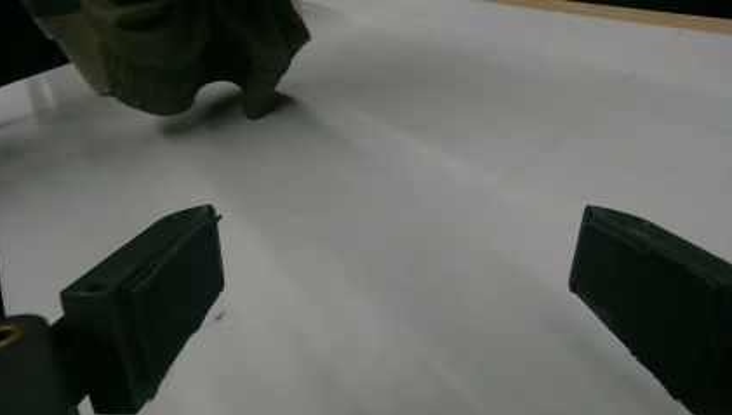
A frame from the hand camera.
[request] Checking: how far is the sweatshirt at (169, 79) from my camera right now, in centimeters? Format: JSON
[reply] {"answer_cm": 25.1}
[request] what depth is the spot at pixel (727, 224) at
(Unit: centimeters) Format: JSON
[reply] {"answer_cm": 16.9}
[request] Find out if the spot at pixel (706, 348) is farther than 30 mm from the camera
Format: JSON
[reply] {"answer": true}
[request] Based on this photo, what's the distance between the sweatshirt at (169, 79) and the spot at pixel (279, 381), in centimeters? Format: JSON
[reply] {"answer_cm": 21.2}
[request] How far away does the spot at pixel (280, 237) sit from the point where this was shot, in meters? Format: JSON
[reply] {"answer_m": 0.197}
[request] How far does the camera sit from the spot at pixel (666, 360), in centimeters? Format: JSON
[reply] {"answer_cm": 6.9}
